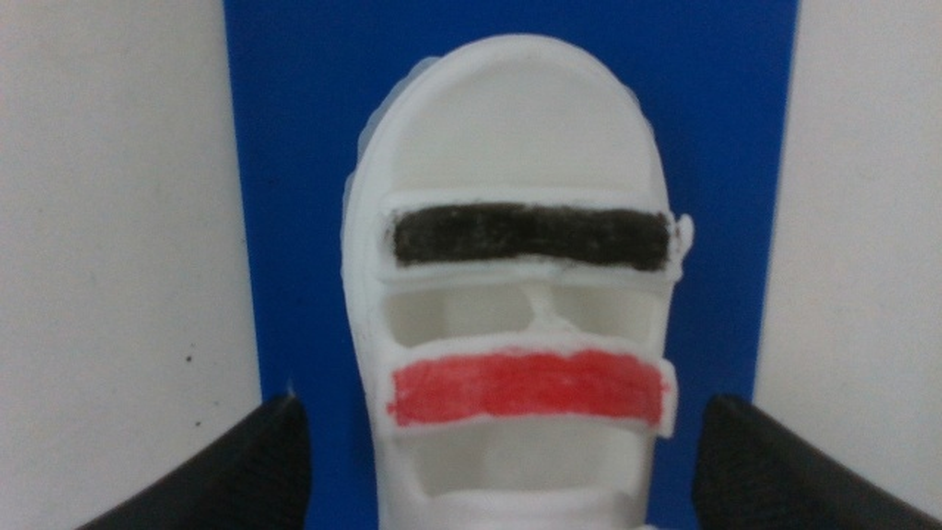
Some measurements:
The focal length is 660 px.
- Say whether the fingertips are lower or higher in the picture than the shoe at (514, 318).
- In the picture, the fingertips appear lower than the shoe at (514, 318).
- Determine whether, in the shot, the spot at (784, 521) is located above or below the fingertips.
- In the shot, the spot at (784, 521) is below the fingertips.
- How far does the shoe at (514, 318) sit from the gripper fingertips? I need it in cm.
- 2.6 centimetres from the fingertips.
